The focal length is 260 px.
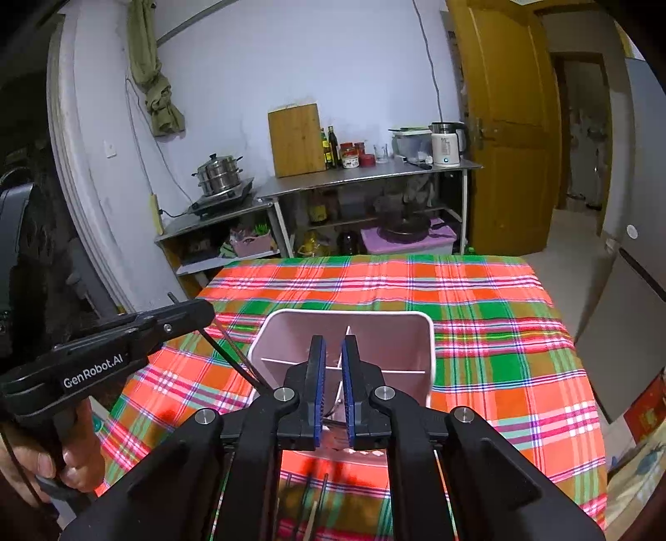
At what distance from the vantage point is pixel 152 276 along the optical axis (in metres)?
1.193

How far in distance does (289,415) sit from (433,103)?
184.5cm

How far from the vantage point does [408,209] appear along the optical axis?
4.907ft

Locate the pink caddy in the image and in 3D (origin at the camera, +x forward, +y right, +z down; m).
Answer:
(431, 354), at (0.174, 0.074, 0.055)

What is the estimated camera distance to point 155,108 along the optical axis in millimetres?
1056

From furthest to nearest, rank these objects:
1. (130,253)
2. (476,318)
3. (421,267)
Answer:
(130,253), (421,267), (476,318)

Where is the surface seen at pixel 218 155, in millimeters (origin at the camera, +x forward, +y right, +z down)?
(1441, -746, -822)

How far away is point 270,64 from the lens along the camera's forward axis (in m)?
1.134

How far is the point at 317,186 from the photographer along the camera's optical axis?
1173 mm

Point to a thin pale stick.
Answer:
(310, 522)

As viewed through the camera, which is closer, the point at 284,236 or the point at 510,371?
the point at 510,371

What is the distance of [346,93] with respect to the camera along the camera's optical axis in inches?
50.02

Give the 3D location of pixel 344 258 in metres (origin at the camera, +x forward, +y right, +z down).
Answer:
(0.586, 0.030, -0.048)

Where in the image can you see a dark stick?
[227,359]

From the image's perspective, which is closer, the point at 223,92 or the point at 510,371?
the point at 510,371

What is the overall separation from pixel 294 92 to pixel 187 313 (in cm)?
162.3

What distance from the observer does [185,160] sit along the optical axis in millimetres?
1418

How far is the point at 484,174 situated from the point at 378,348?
1.471 metres

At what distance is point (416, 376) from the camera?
18.1 cm

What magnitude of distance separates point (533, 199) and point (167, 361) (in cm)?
208.4
